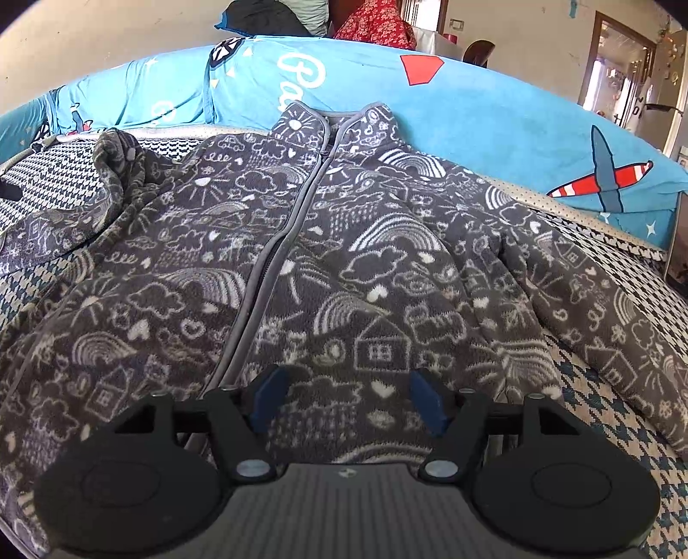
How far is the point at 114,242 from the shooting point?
8.68 inches

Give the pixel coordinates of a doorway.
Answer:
(619, 65)

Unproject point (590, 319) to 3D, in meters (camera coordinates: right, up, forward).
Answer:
(0.177, -0.015, 0.182)

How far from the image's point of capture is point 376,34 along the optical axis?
97.6 cm

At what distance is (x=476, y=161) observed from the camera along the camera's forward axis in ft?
1.235

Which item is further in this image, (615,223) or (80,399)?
(615,223)

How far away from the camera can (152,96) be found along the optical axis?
0.456 m

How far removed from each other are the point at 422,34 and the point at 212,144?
5.060 feet

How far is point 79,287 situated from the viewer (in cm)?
17.2

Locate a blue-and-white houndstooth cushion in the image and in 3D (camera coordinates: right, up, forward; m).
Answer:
[611,409], at (0.181, -0.075, 0.152)

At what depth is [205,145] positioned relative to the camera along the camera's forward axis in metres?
0.338

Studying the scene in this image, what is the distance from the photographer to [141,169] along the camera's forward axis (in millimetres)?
274

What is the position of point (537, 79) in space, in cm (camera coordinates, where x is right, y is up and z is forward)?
(211.7, 242.3, 243.5)

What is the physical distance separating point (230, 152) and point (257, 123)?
143 mm

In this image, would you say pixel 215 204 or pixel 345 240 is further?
pixel 215 204

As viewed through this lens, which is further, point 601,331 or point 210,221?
point 210,221

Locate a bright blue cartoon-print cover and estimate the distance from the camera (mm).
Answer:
(473, 108), 350 mm

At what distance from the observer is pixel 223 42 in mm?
397

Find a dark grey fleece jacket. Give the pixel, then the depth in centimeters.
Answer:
(387, 258), 21.7 centimeters

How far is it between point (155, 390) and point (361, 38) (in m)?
1.427

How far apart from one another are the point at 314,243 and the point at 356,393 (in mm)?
129
